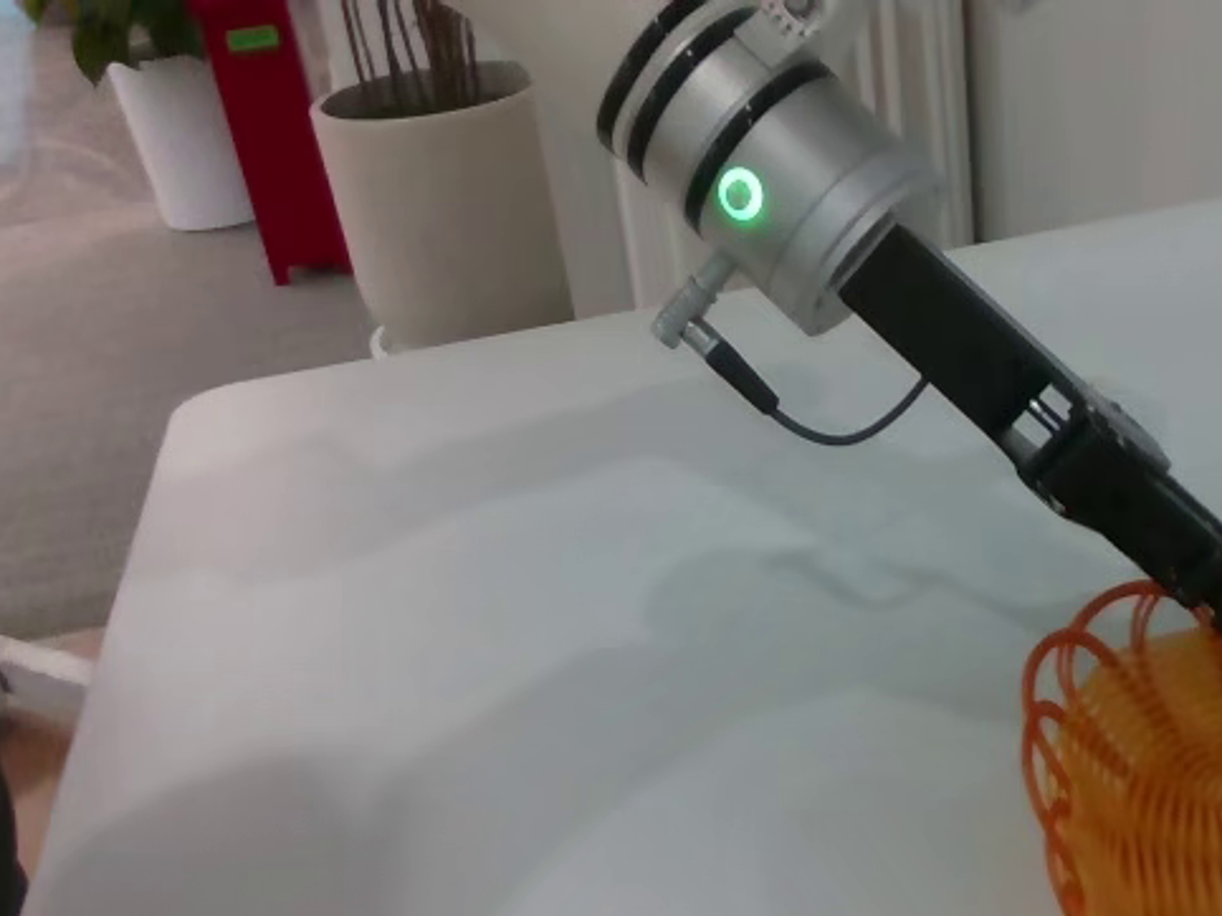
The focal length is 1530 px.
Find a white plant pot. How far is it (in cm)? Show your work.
Position in the image: (168, 99)
Endpoints: (156, 61), (207, 229)
Size in pixels = √((207 - 156)² + (229 - 61)²) = 176 px
Actual size ≈ 31.8 cm
Distance from the camera = focal length × actual size / size in pixels = 1530 × 31.8 / 176 = 276.4 cm
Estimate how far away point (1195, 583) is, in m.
0.363
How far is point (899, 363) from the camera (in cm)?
66.0
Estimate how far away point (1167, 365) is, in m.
0.623
